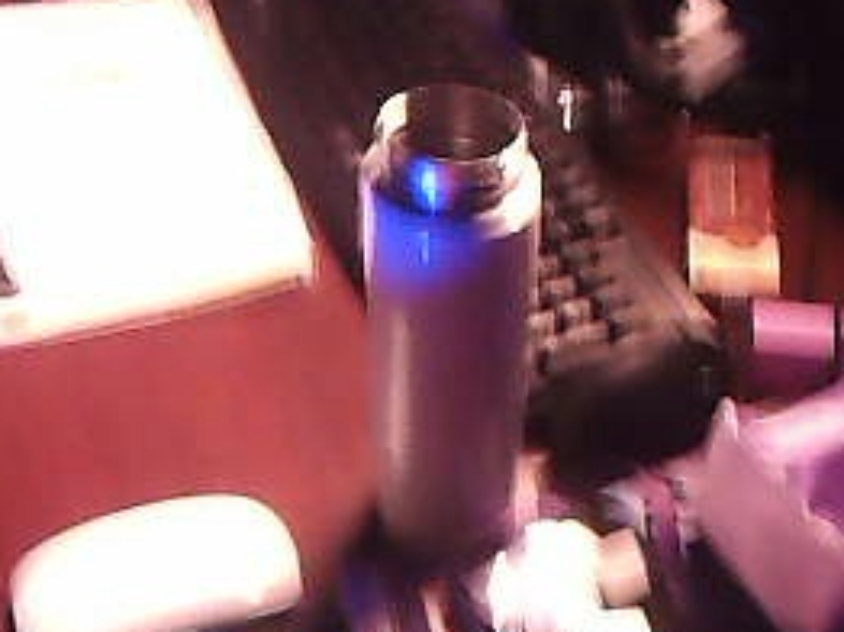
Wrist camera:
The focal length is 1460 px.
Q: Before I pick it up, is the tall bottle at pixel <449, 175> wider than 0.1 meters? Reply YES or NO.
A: NO
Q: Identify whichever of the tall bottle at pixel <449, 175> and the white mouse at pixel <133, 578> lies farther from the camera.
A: the white mouse
